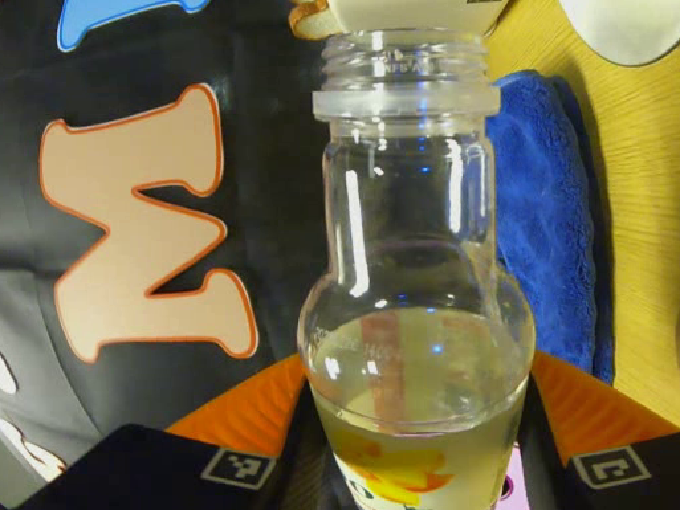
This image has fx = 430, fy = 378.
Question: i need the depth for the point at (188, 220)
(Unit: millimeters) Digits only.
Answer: 477

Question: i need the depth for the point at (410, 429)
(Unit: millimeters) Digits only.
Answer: 92

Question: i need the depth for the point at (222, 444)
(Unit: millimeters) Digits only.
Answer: 92

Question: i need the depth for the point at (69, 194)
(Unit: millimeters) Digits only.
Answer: 477

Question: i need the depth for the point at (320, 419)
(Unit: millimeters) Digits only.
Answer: 119

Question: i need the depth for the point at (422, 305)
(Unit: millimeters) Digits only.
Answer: 88

